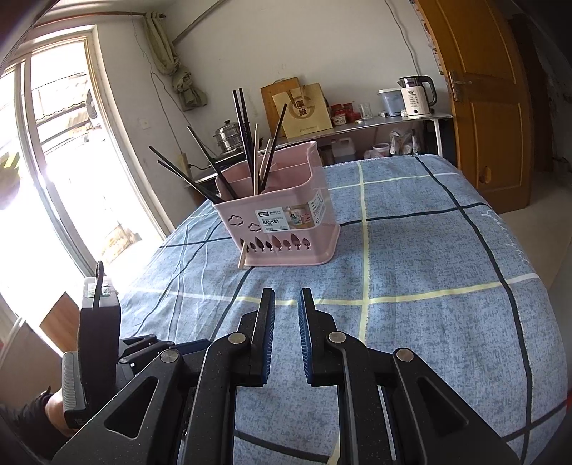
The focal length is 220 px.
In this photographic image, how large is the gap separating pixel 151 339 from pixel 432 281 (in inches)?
12.25

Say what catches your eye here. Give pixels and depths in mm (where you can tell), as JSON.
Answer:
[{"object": "bright window", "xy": [54, 161]}, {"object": "basket", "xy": [286, 229], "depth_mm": 273}, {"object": "shelf", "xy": [375, 122], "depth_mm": 1054}, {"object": "wooden door", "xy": [483, 89]}, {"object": "kettle", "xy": [417, 95], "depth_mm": 796}]

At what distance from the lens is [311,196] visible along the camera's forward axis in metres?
0.243

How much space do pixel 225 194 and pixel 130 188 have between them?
1418mm

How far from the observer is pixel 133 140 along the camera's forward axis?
3.614 ft

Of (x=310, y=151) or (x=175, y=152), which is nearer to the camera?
(x=310, y=151)

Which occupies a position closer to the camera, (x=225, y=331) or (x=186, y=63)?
(x=225, y=331)

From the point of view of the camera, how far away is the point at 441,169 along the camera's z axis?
0.380m

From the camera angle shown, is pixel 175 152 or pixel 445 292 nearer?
pixel 445 292

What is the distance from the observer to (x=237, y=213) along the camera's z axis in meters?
0.286

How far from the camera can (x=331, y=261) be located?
10.99 inches

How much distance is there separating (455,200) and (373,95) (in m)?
1.373

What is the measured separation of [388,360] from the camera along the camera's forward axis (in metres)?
0.065

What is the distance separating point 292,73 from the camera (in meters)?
1.274

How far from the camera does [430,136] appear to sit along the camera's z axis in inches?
43.30

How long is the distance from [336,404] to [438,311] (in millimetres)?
122

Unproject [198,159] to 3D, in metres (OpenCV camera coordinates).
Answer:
(-0.702, -0.659, 1.616)

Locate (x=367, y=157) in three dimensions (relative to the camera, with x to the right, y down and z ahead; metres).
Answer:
(0.564, -0.560, 1.351)
